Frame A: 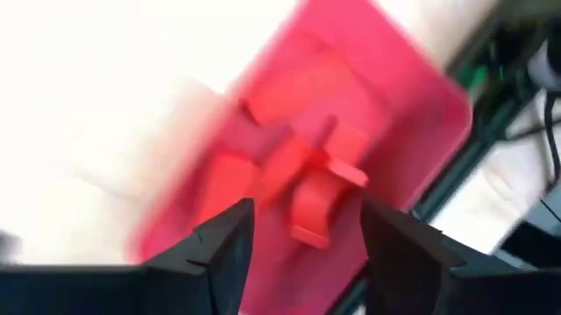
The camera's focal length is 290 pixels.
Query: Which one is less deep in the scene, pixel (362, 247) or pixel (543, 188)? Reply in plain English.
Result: Pixel (362, 247), by the look of it.
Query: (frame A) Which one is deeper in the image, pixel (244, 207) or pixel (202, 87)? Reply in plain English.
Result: That's pixel (202, 87).
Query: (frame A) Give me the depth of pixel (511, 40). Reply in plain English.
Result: Looks like 19.2 cm.
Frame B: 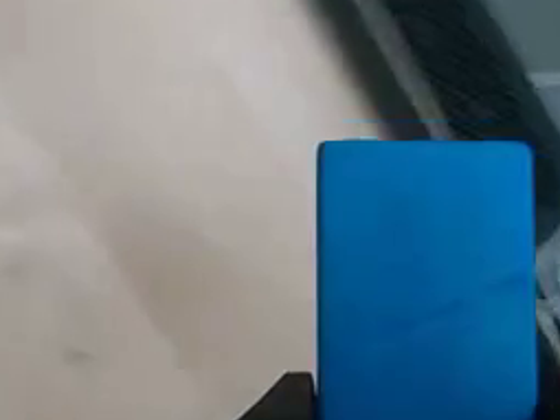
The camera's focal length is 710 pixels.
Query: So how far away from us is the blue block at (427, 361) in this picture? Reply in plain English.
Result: It's 8.6 cm away.
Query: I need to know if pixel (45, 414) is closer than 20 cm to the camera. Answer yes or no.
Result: no
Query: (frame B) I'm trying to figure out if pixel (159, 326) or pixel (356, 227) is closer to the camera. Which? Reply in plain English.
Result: Pixel (356, 227), it seems.
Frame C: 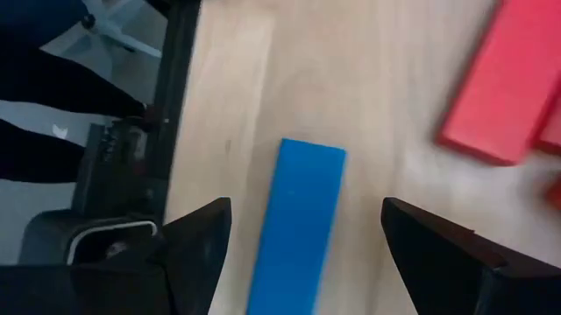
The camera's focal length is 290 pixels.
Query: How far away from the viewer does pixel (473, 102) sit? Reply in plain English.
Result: Estimated at 10.4 cm.
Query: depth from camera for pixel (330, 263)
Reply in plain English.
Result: Approximately 12.6 cm.
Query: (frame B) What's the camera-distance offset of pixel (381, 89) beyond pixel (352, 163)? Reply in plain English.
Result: It's 29.4 cm deeper.
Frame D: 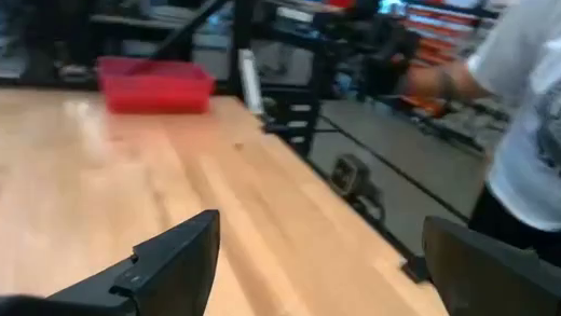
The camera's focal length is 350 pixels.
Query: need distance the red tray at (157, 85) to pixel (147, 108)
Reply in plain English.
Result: Estimated: 4.7 cm.
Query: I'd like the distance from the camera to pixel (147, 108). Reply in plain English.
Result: The depth is 63.4 cm.
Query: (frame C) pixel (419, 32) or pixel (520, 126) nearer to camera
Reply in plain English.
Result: Looks like pixel (520, 126).
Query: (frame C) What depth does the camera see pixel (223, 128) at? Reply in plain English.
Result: Somewhere near 14.3 cm.
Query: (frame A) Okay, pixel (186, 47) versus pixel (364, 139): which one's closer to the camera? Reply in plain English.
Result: Should be pixel (186, 47).
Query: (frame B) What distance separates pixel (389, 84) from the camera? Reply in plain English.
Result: 38.5 cm.
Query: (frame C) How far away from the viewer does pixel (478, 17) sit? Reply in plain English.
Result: About 11.7 cm.
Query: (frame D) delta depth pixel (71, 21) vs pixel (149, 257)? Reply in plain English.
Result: Around 56.7 cm deeper.
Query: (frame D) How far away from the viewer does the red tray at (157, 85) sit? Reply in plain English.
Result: Roughly 62.0 cm.
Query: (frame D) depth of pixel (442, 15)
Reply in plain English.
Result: It's 357.0 cm away.
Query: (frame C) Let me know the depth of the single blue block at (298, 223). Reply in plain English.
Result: I'd say 11.8 cm.
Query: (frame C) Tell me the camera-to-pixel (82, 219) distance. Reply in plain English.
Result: Maybe 11.0 cm.
